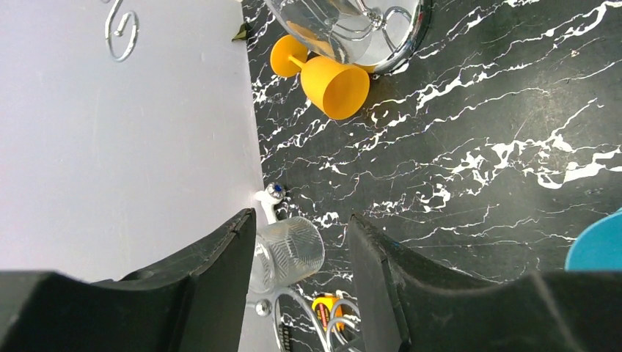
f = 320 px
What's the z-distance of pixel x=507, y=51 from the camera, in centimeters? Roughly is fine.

It's about 34 centimeters away.

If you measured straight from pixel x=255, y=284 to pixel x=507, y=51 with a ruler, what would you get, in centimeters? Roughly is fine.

roughly 36 centimeters

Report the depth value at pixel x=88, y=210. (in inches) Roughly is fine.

19 inches, roughly.

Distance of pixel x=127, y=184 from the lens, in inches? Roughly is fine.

Maybe 21 inches.

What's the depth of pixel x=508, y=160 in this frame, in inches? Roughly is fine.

Around 14 inches.

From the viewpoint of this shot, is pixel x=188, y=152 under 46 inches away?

Yes.

